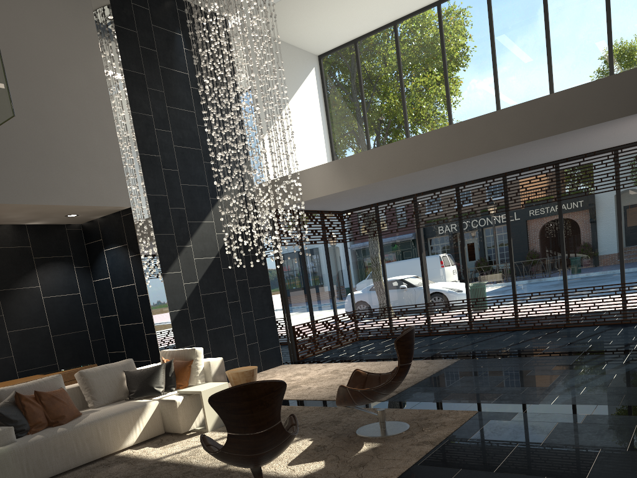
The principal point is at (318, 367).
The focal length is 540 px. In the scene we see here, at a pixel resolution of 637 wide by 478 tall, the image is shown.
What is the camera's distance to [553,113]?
677 centimetres

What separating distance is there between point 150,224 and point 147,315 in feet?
4.24

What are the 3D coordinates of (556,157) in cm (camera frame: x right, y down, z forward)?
(379, -335, 854)

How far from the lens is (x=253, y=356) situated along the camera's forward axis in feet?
30.5

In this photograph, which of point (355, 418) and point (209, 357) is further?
point (209, 357)

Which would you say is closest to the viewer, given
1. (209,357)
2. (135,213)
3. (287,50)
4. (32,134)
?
(32,134)

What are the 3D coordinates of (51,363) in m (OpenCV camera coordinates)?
(-3.87, -0.07, 7.76)

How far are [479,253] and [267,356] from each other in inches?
173

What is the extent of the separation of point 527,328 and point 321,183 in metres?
4.49

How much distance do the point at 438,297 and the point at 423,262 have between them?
2.48 ft

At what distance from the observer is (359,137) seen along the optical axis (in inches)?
429

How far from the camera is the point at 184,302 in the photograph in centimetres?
811

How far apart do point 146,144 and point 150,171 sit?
37cm

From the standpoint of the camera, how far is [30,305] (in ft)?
24.8

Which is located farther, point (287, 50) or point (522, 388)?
point (287, 50)

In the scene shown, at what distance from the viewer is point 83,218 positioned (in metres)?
7.71

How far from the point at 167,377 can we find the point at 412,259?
248 inches

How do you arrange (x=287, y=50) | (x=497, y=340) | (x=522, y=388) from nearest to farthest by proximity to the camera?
(x=522, y=388) → (x=497, y=340) → (x=287, y=50)

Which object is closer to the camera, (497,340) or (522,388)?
(522,388)

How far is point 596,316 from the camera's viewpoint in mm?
9090

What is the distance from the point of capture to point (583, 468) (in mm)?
3470

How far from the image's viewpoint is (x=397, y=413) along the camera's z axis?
17.8ft

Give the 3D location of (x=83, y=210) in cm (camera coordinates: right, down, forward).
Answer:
(-312, -209, 711)
